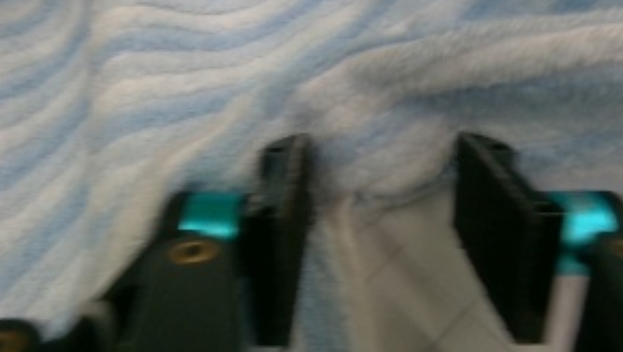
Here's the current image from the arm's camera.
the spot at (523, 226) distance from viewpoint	0.07 metres.
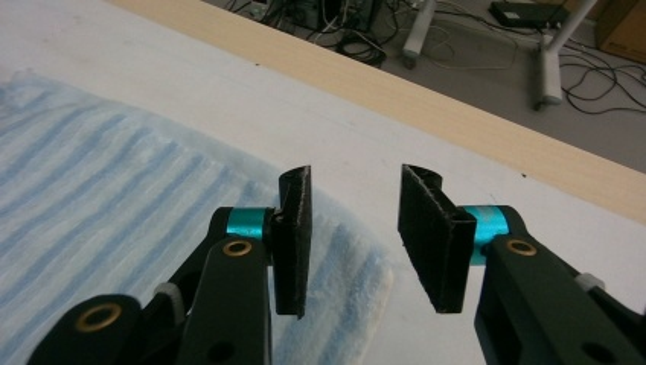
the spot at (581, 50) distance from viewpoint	1.63 metres.
